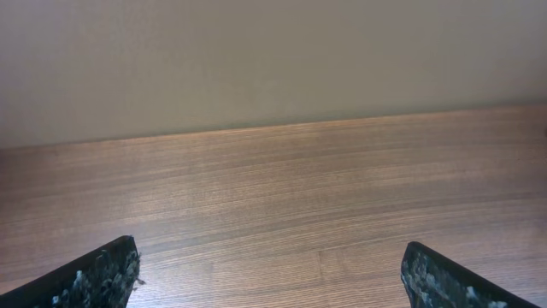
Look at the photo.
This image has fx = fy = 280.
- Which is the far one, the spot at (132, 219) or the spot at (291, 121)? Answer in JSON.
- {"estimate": "spot at (291, 121)"}
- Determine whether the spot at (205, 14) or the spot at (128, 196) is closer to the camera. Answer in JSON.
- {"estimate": "spot at (205, 14)"}
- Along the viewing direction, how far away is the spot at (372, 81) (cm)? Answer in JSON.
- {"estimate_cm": 56.6}
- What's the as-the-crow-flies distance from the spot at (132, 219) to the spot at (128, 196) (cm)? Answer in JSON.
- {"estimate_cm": 5.0}
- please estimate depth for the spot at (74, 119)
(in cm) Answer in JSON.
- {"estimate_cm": 54.6}
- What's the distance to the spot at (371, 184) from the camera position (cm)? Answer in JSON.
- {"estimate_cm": 51.1}
